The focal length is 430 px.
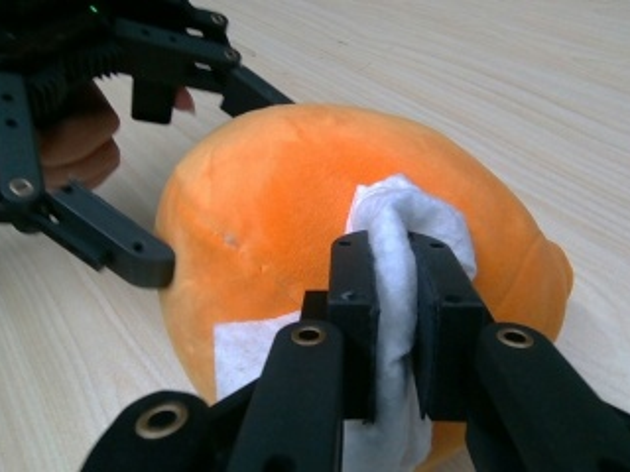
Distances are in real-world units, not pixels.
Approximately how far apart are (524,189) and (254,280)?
18.5 centimetres

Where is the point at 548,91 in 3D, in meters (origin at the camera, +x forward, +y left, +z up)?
(0.275, -0.156, 0.097)

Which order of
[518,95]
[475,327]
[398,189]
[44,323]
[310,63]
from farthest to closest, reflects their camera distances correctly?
[310,63] → [518,95] → [44,323] → [398,189] → [475,327]

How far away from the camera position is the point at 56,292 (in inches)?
10.11

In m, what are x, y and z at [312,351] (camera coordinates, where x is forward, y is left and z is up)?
(0.065, 0.000, -0.017)

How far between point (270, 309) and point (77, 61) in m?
0.136

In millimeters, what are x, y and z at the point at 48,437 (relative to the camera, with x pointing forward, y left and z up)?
(202, 121, -92)

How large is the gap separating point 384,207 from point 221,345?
0.053 meters

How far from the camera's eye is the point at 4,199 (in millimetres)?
131

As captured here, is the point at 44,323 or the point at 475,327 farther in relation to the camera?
the point at 44,323

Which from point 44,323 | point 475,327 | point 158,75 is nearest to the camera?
point 475,327

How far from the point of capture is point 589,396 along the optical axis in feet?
0.169

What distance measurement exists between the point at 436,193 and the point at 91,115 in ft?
0.508

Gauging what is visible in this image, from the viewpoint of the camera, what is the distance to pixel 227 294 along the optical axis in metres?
0.108

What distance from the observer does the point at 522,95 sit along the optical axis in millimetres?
279

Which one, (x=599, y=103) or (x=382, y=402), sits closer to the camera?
(x=382, y=402)

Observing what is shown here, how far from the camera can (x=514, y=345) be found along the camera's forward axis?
0.063 m

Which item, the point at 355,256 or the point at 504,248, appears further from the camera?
the point at 504,248

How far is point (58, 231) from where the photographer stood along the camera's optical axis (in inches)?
5.38

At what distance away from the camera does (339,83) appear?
1.081 ft

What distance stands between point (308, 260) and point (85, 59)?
13.5cm

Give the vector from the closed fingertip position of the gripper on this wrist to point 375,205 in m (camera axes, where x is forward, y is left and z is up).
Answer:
(-0.011, 0.002, 0.014)

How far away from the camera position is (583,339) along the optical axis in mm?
175

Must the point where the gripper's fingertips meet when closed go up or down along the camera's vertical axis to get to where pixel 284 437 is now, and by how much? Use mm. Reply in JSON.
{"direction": "down", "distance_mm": 17}

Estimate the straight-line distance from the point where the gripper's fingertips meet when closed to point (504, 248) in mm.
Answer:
36

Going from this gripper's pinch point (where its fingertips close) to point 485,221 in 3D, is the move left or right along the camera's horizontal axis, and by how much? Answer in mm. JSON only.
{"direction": "right", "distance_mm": 31}

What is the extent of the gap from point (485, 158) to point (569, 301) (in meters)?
0.101
